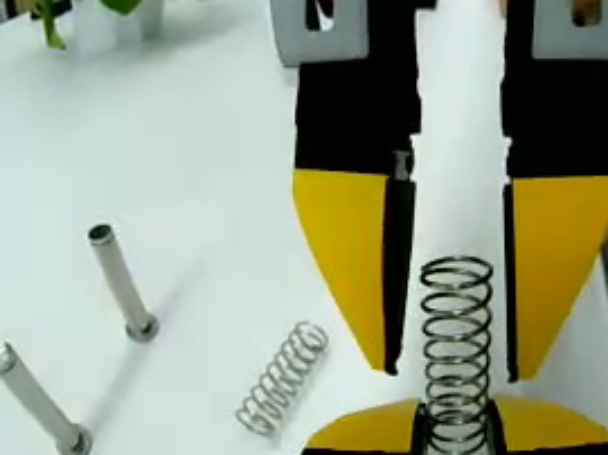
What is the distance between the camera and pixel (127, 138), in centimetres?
38.5
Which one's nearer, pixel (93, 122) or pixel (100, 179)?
pixel (100, 179)
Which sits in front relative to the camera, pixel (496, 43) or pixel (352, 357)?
pixel (352, 357)
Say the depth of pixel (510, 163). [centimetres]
8.6
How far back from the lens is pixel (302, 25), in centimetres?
9.8
